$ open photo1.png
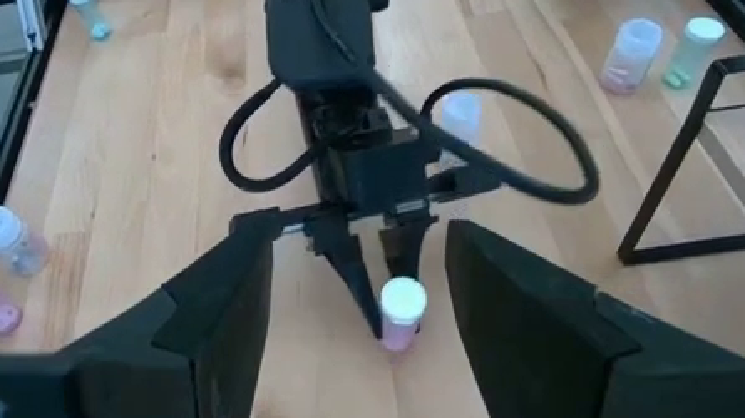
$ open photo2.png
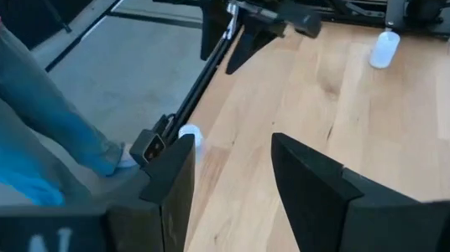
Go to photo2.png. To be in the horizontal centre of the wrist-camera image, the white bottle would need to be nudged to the left.
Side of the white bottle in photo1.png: left.
